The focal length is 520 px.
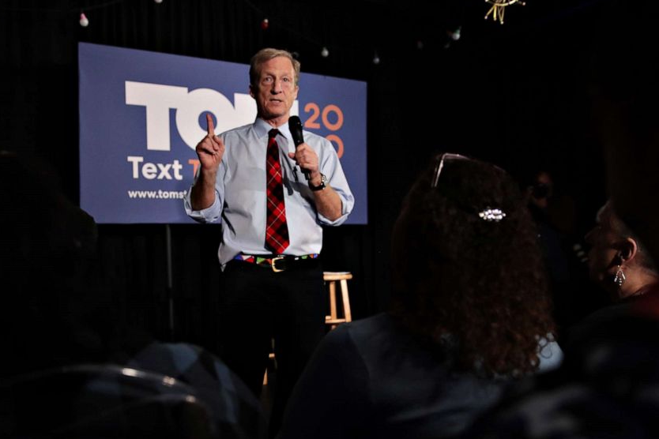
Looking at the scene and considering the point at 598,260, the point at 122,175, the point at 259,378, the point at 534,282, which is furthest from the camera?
the point at 122,175

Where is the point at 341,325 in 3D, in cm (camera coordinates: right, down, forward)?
(2, 16, 80)

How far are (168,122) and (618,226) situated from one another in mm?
2927

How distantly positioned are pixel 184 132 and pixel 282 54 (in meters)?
1.75

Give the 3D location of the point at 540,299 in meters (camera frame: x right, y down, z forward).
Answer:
(0.36, 0.14, 0.89)

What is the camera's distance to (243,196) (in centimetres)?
207

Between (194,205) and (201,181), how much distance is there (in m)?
0.12

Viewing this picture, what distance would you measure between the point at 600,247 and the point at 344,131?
2.83m

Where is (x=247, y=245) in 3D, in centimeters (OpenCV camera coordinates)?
(-31, 10, 199)

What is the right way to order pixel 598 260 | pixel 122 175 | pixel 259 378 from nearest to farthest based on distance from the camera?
pixel 598 260, pixel 259 378, pixel 122 175

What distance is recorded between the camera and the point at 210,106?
3.75m

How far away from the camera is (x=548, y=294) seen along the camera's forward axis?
927 mm

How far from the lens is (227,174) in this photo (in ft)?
6.96

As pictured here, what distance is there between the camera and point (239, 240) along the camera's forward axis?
2.01 metres

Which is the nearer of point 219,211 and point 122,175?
point 219,211

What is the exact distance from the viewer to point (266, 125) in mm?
2205

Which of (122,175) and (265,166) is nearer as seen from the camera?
(265,166)

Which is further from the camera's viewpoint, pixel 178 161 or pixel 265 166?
pixel 178 161

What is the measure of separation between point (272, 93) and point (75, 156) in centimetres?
203

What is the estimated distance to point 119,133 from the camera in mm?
3420

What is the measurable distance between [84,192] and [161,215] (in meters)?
0.50

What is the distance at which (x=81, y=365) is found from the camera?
54cm

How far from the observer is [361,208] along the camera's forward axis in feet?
14.1
